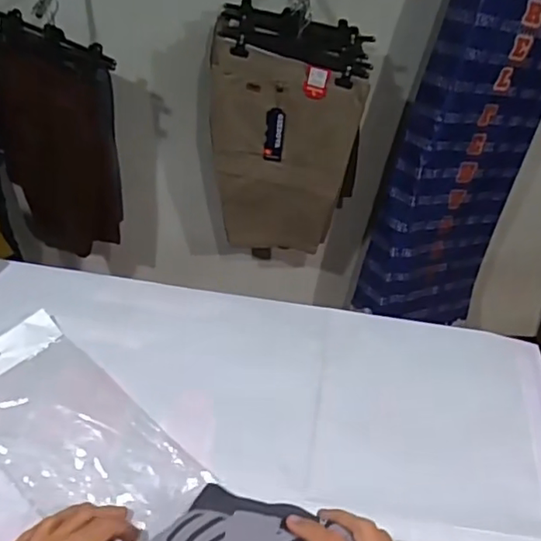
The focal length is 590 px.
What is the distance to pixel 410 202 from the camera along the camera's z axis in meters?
1.489

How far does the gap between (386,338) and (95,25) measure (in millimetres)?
1217

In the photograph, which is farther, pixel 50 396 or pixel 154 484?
pixel 50 396

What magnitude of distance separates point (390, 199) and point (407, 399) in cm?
98.5

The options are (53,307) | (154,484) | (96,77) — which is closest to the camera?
(154,484)

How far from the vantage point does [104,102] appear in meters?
1.332

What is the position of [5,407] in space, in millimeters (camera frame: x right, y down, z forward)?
(-271, 140, 603)

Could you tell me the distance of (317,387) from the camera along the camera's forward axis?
64.1 cm

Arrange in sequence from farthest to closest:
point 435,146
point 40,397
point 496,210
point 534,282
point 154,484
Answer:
point 534,282, point 496,210, point 435,146, point 40,397, point 154,484

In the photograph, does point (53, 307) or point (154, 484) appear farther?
point (53, 307)

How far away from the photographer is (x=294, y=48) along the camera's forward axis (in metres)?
1.289

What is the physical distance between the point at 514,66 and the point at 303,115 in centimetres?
51.0

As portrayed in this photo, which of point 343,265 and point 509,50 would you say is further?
point 343,265

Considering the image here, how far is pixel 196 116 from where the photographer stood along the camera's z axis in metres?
1.644

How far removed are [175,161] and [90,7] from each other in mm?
448

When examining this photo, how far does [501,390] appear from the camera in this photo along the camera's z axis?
2.115 ft

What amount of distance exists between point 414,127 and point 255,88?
16.12 inches

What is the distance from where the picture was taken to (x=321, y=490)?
557 mm

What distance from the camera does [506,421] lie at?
615 mm

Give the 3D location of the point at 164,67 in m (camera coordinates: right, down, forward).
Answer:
(-0.284, -0.541, 1.582)

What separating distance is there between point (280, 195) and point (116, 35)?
1.928ft

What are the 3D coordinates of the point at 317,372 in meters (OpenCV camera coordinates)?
(0.052, 0.113, 0.655)

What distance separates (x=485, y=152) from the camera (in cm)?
152.5
